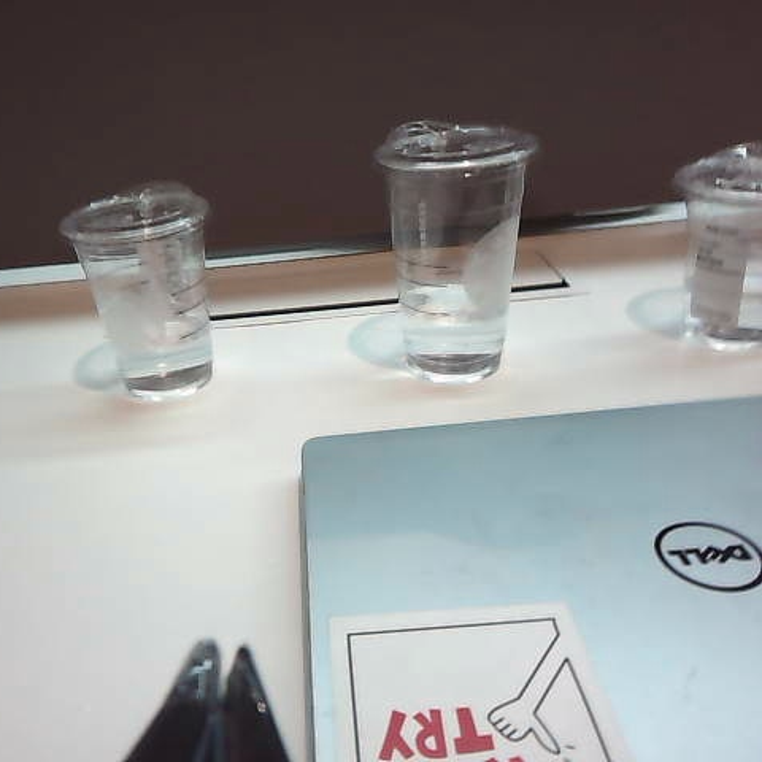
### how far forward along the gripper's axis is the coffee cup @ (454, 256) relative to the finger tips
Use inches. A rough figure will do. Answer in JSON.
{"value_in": 14}

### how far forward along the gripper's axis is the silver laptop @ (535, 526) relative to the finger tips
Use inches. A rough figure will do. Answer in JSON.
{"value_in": 7}

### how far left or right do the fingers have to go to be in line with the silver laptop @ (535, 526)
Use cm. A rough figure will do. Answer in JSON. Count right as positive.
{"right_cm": 11}

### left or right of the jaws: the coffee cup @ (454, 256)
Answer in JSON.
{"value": "right"}

